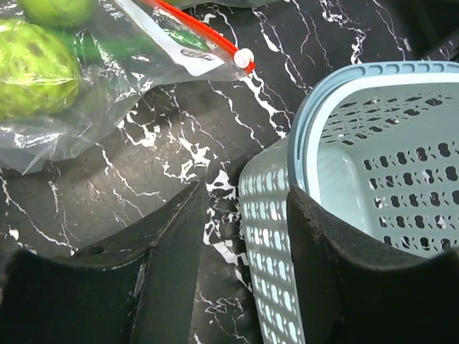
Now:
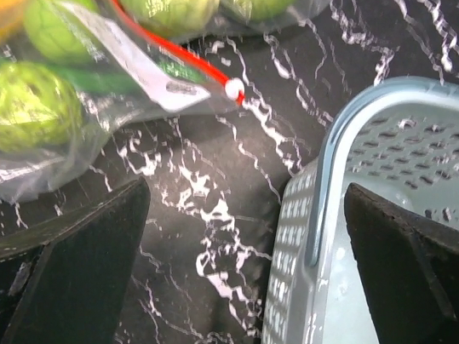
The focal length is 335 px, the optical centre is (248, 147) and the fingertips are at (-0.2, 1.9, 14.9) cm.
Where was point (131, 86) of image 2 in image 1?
[153, 49]
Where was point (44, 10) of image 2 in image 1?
out of view
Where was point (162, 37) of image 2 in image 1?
[166, 3]
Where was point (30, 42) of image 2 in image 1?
out of view
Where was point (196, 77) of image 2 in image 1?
[202, 45]
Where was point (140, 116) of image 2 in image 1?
[165, 79]
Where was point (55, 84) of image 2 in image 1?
[55, 45]
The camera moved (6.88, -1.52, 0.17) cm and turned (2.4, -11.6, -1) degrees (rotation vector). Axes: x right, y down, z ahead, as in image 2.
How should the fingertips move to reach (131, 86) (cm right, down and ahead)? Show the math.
In image 1: (153, 49)
Lens distortion: small
With the camera's turn undone = (153, 49) rotated by (-2.4, 11.6, 1) degrees = (225, 66)
Parallax in x = 225 − 131 = 94 px
Pixels from centre = 225 − 248 = -23 px
Depth = (focal length × move right − pixels from centre × move ahead) ÷ parallax = (335 × 6.88 − (-23) × 0.17) ÷ 94 = (2304.8 − (-3.91)) ÷ 94 = 2308.71 ÷ 94 = 24.6 cm
Right of the camera = (x − centre x) × depth ÷ focal length = (131 − 248) × 24.6 ÷ 335 = -8.6 cm
Down from the camera = (y − centre y) × depth ÷ focal length = (86 − 147) × 24.6 ÷ 335 = -4.5 cm
Offset = (right, down, depth) − fingertips = (-8.6, -4.5, 24.6) − (-0.2, 1.9, 14.9) = (-8.4, -6.4, 9.7) cm
Is that point where the fingertips would close? no
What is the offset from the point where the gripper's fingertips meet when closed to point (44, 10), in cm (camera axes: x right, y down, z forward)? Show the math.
In image 1: out of view, so can't triangulate
Estimated depth ≈ 28.1 cm
Right of the camera ≈ -17.4 cm
Down from the camera ≈ -11.7 cm
Offset = (right, down, depth) − fingertips = (-17.4, -11.7, 28.1) − (-0.2, 1.9, 14.9) = (-17.2, -13.6, 13.2) cm
Is that point where the fingertips would close? no
